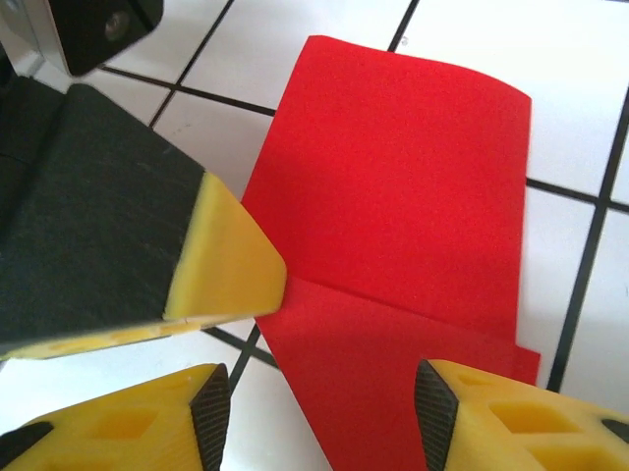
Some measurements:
Which is closest to the camera between pixel column 493, row 104 and pixel column 61, row 36? pixel column 61, row 36
distance from camera to pixel column 279, row 93 (inches)? 7.4
distance camera pixel column 394, row 444
(in inches) 4.9
what depth is pixel column 281, row 375 at
(in inches) 5.6
How far do you reckon pixel column 493, row 104 is from pixel column 281, row 375 (inches)? 5.5
Range to pixel column 551, row 25 (inches)? 6.7
